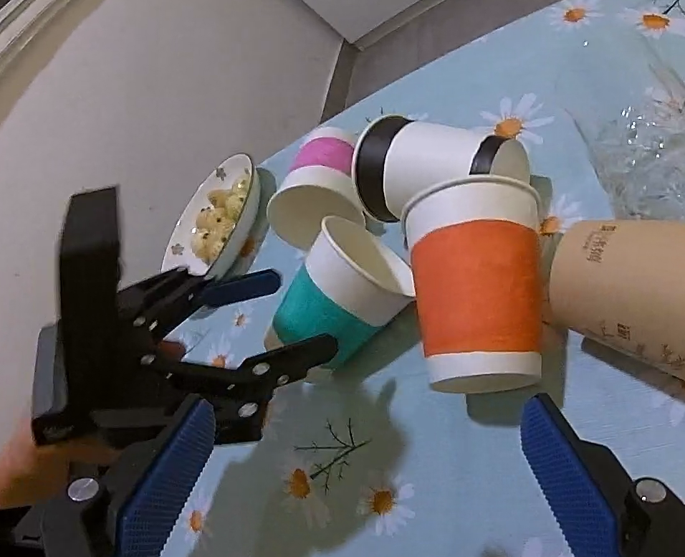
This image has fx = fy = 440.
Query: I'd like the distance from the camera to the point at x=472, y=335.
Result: 7 in
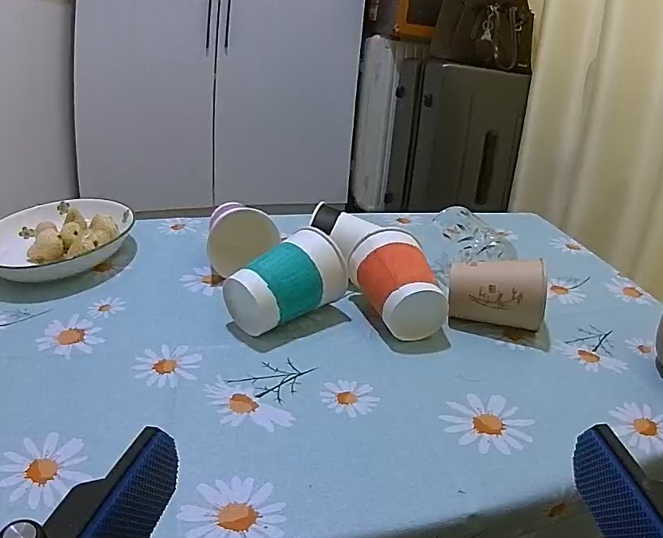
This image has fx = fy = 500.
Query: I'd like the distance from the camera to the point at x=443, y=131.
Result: 52 in
